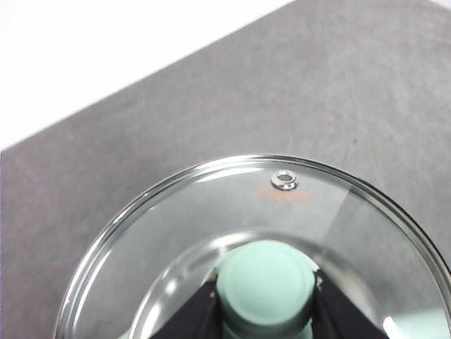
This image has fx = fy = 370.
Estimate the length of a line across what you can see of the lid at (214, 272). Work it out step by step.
True size ~ 15.6 cm
Endpoints: (75, 272), (448, 272)
Size in pixels = 448 - 75 = 373 px
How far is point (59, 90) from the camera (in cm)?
46.5
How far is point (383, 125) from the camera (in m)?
0.51
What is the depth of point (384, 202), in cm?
17.4
